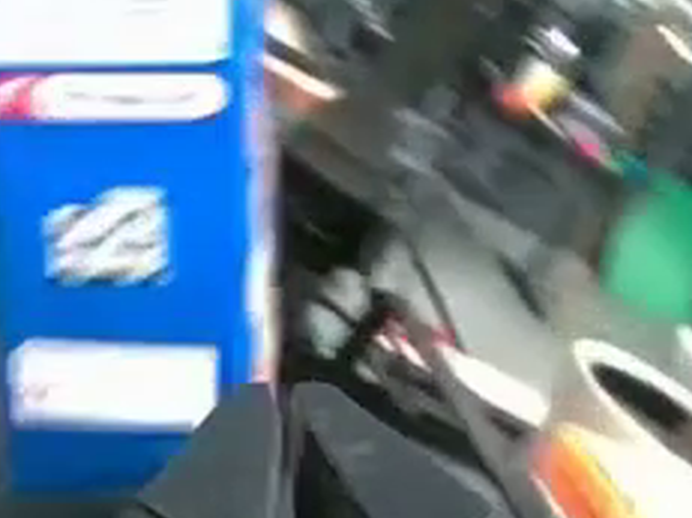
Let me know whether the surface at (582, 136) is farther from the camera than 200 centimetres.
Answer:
Yes.
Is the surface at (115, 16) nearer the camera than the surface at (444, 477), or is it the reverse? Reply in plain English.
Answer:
I'd say the surface at (444, 477).
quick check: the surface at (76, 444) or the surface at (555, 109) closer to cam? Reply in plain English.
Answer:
the surface at (76, 444)
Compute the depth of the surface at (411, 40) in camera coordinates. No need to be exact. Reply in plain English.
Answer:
Around 59 centimetres.
